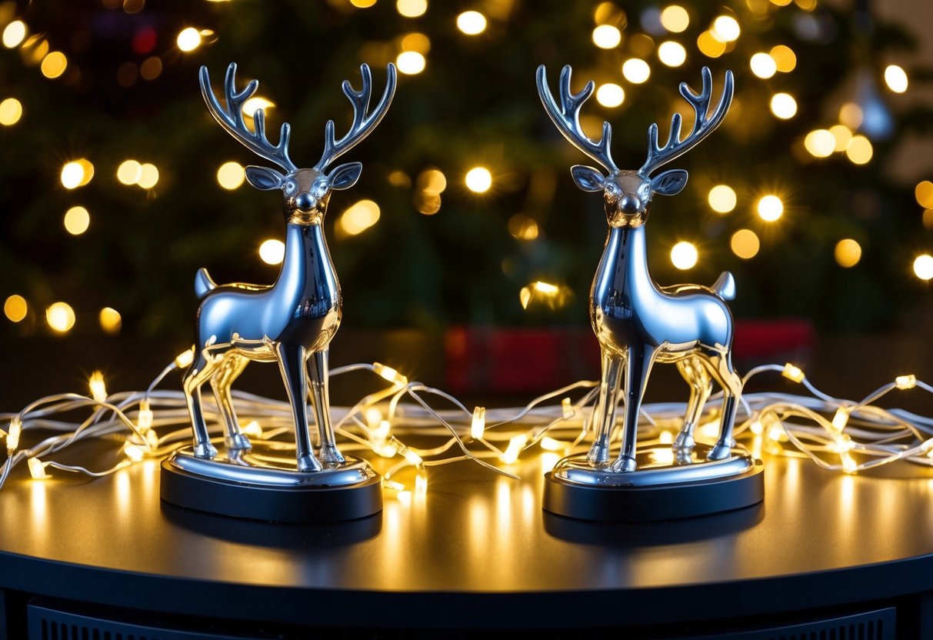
The reindeer front leg near [298, 401] and the silver base plate near [656, 468]: which is the larger item?
A) the silver base plate B) the reindeer front leg
A) the silver base plate
What's the depth to the chrome reindeer figurine near [294, 290]?
A) 40 inches B) 26 inches C) 63 inches
A) 40 inches
At what distance from the camera does the reindeer antler near [698, 123] appear?
A) 12 inches B) 41 inches C) 22 inches D) 7 inches
B) 41 inches
What's the distance to the reindeer front leg near [298, 401] from the camera position?
A) 40 inches B) 20 inches
A) 40 inches
